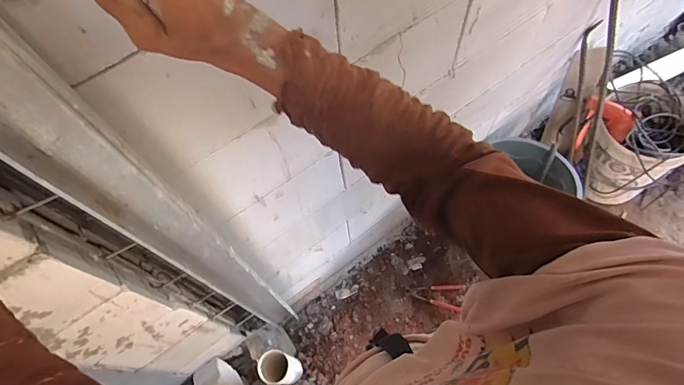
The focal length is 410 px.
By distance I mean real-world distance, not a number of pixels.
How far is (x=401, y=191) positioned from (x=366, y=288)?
1.220 metres

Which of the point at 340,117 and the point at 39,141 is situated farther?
the point at 39,141

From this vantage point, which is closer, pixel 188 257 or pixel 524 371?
pixel 524 371

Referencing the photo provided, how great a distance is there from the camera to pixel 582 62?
4.241 feet

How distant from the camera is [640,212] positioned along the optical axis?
1.589 m

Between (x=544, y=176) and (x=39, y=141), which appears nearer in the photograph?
(x=39, y=141)

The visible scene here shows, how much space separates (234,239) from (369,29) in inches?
18.69

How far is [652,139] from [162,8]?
5.145 feet

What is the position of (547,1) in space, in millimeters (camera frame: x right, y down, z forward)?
(465, -430, 936)

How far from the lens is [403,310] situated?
152.7cm

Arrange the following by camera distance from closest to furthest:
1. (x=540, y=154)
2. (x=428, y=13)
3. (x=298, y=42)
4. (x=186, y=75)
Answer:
(x=298, y=42) < (x=186, y=75) < (x=428, y=13) < (x=540, y=154)

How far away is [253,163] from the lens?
68.5 centimetres

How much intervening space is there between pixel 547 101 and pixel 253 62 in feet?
5.207

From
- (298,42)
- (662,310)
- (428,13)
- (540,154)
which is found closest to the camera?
(662,310)

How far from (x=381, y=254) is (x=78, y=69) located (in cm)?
134.3

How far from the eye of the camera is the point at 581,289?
25.7cm

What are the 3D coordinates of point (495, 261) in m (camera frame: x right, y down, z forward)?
(0.118, 0.054, 0.316)

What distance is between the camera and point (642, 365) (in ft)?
0.684

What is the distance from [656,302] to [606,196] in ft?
5.229

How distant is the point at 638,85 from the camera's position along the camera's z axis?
142.1 cm

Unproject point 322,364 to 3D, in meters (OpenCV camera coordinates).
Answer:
(-0.067, 0.603, 1.423)

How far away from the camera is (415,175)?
366 mm

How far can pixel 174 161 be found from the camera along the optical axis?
553 mm
